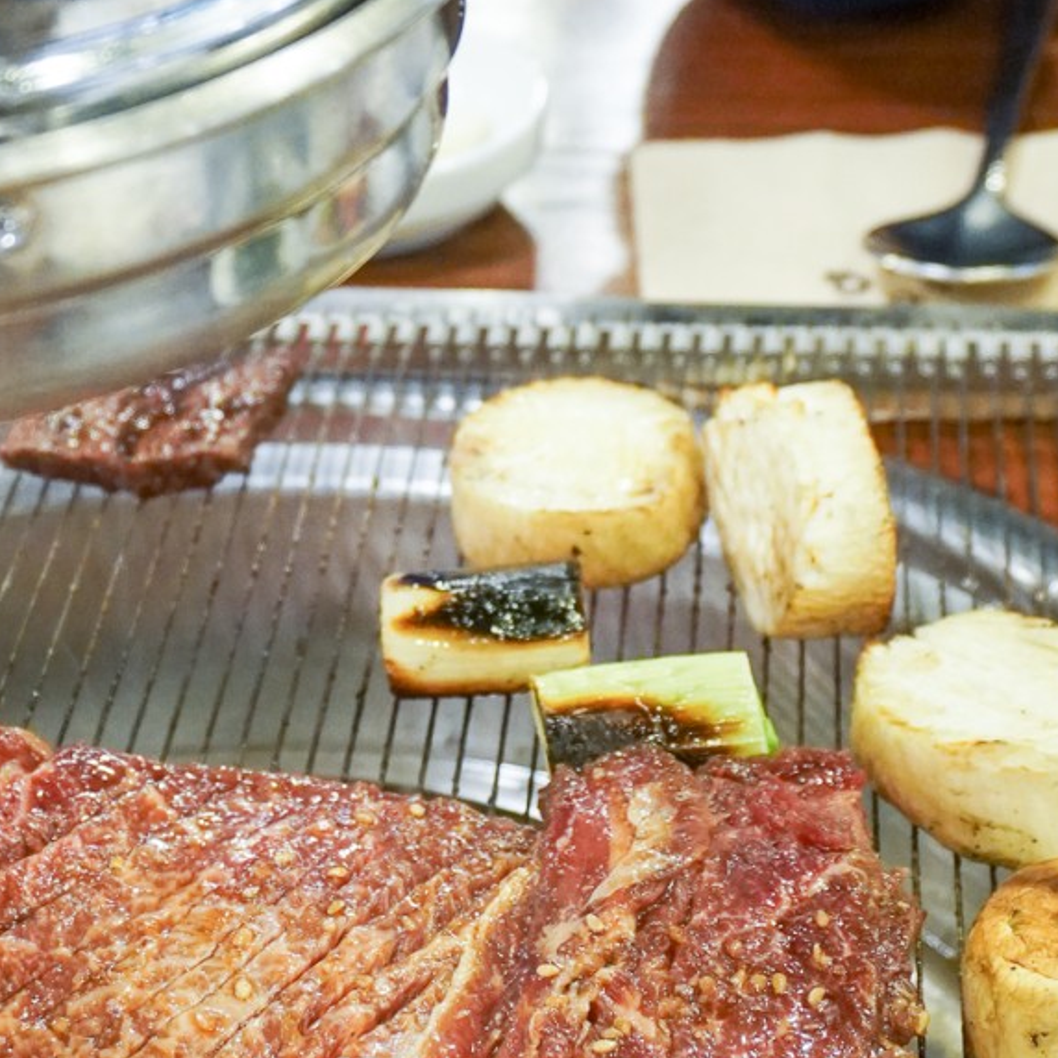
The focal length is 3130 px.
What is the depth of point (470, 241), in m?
0.708
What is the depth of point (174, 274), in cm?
33.9
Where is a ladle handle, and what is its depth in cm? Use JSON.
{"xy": [1020, 54], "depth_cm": 75.0}
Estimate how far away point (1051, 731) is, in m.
0.518
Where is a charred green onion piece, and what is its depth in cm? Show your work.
Pixel: (653, 709)
Endpoints: (537, 713), (761, 707)
Apparent span = sqrt((761 - 537)^2 + (713 - 707)^2) = 224 px
Physical span ≈ 3.8 cm
Depth = focal length * physical span / apparent span = 3130 * 3.8 / 224 = 53.1 cm
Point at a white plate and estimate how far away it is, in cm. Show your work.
Pixel: (476, 137)
Endpoints: (420, 250), (518, 45)
Apparent span = sqrt((518 - 420)^2 + (250 - 45)^2) = 227 px
Physical span ≈ 5.1 cm
Depth = focal length * physical span / apparent span = 3130 * 5.1 / 227 = 70.3 cm
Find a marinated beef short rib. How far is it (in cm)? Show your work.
Pixel: (163, 426)
Endpoints: (2, 461), (293, 387)
Apparent span = sqrt((293 - 2)^2 + (461 - 387)^2) = 300 px
Physical span ≈ 5.7 cm
Depth = focal length * physical span / apparent span = 3130 * 5.7 / 300 = 59.5 cm
